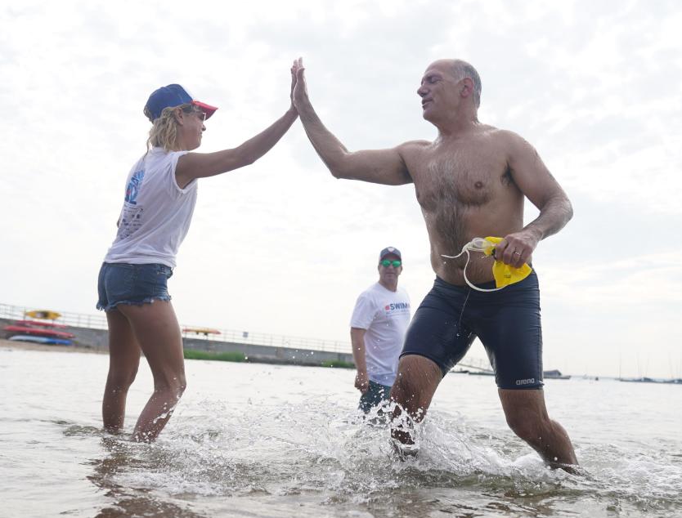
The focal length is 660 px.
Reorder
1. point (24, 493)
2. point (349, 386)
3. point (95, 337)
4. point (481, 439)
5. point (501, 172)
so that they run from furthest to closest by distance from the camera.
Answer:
point (95, 337) → point (349, 386) → point (481, 439) → point (501, 172) → point (24, 493)

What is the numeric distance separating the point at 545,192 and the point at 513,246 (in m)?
0.70

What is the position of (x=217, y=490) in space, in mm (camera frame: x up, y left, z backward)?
(-1016, 539, -2932)

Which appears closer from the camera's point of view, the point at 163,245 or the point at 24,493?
the point at 24,493

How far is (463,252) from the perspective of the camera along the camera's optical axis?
3856 millimetres

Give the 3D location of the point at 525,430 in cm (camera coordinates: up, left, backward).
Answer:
(-99, -107, -383)

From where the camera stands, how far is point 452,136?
4408mm

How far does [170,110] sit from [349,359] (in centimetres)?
5604

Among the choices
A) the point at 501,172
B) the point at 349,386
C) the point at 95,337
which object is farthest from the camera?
the point at 95,337

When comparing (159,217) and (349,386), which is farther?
(349,386)

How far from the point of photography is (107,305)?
4243 millimetres

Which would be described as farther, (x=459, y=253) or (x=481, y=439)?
(x=481, y=439)

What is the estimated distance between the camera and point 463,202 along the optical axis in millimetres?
4100

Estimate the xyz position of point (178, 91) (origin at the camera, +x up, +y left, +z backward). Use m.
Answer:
(1.14, 1.10, -4.50)

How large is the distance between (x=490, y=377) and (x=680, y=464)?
57.7 m

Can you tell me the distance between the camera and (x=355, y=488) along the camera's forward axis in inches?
125

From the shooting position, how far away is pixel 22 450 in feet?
12.7

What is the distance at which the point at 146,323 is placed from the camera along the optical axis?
4.09m

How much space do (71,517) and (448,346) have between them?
94.3 inches

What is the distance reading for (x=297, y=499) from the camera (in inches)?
114

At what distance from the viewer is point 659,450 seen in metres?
6.61

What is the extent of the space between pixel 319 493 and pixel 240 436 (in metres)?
2.18

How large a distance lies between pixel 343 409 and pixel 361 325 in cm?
90
